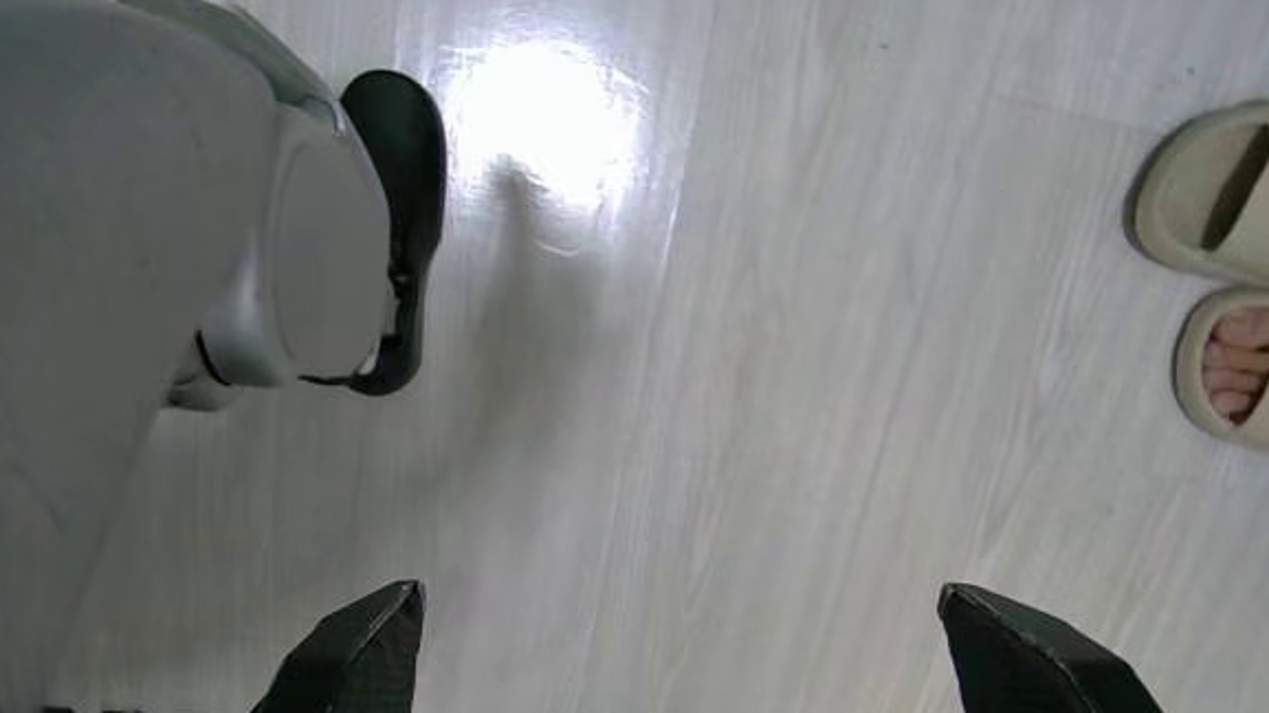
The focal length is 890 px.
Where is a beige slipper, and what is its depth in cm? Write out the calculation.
Position in the image: (1226, 192)
Edges: (1223, 111), (1223, 278)
Apparent span = 278 - 111 = 167 px
Real span ≈ 10.3 cm
Depth = focal length × real span / apparent span = 890 × 10.3 / 167 = 54.9 cm
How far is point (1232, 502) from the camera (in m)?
0.680
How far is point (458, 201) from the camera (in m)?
0.564
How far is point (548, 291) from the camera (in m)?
0.587
